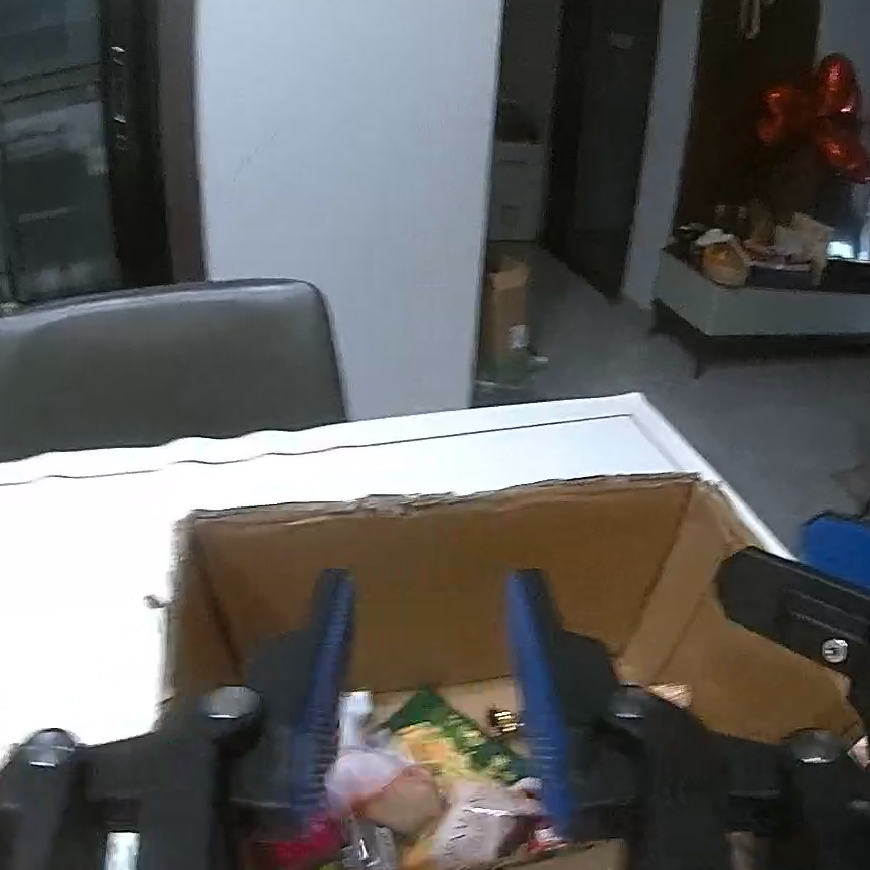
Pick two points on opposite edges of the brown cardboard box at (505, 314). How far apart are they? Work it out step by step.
Physical size ≈ 27.5 cm
Edge pixels: (502, 367), (509, 255)
Apparent size = √((509 - 502)² + (367 - 255)²) = 112 px
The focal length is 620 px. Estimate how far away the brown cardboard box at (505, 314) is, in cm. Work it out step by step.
Distance from the camera = focal length × physical size / apparent size = 620 × 27.5 / 112 = 152.2 cm
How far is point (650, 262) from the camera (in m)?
2.45
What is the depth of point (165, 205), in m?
1.09
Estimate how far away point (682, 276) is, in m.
2.18
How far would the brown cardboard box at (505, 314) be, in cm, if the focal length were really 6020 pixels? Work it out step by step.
Distance from the camera = focal length × physical size / apparent size = 6020 × 27.5 / 112 = 1478.1 cm
